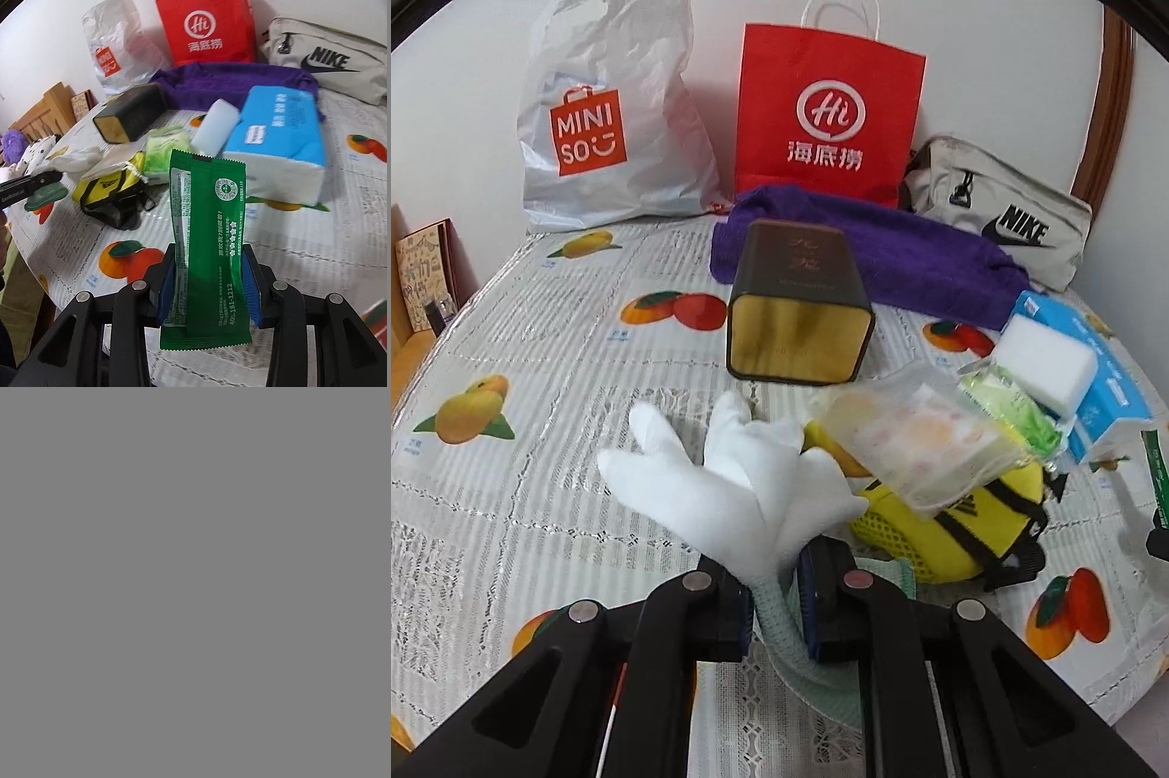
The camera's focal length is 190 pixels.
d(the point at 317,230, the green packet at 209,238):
11 cm
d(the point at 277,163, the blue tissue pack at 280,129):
4 cm
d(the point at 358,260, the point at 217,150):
17 cm
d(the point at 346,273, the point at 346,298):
2 cm
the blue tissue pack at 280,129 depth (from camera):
15 cm
